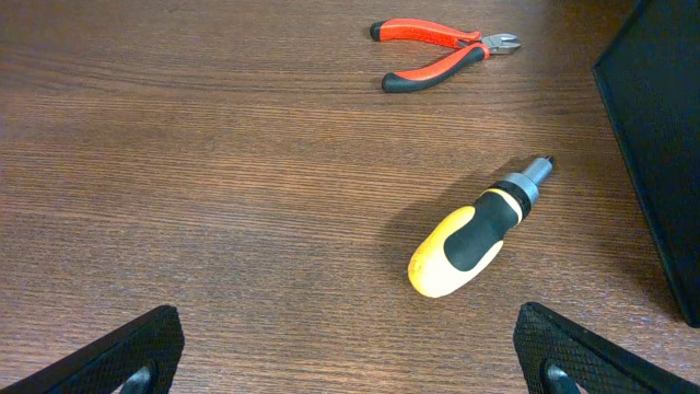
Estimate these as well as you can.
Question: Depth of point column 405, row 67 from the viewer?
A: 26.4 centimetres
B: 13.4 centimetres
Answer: A: 26.4 centimetres

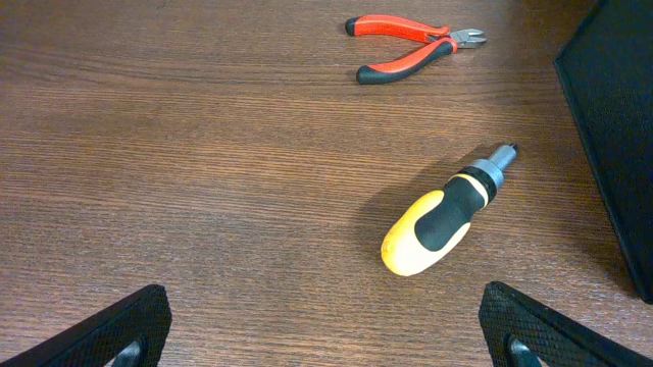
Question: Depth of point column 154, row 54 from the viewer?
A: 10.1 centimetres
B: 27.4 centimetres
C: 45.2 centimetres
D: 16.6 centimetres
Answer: B: 27.4 centimetres

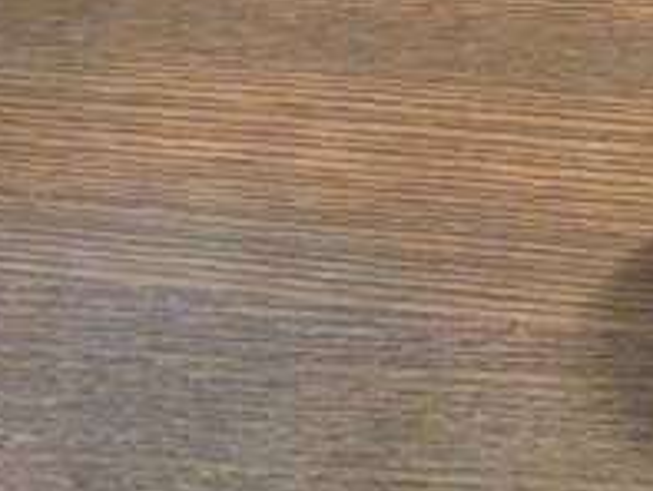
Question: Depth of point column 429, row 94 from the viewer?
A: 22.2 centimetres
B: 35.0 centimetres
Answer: A: 22.2 centimetres

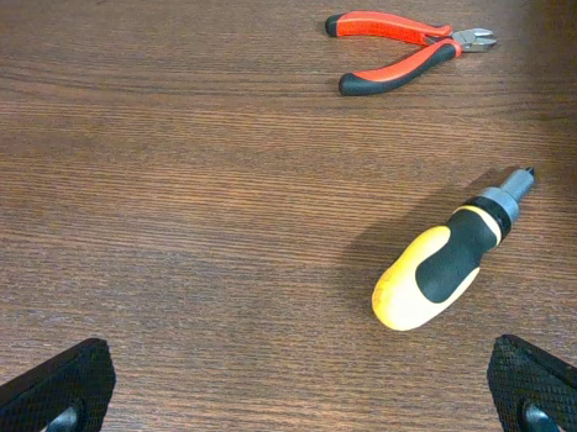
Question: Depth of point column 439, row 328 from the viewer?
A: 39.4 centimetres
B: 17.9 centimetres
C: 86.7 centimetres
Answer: B: 17.9 centimetres

